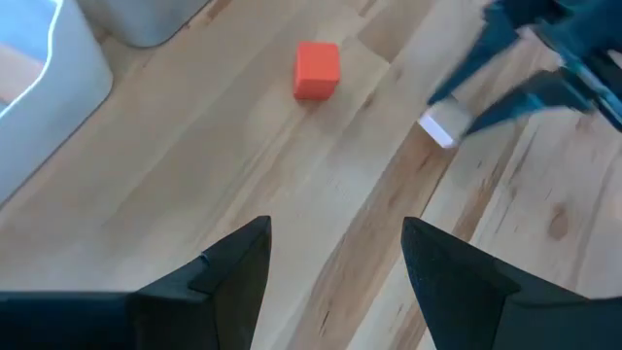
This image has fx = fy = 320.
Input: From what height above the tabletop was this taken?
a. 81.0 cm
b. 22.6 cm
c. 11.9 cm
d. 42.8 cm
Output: b
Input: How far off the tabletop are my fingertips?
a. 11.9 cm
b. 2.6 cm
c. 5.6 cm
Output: a
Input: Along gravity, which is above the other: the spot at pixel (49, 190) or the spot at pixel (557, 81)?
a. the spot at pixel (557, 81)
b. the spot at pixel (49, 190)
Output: a
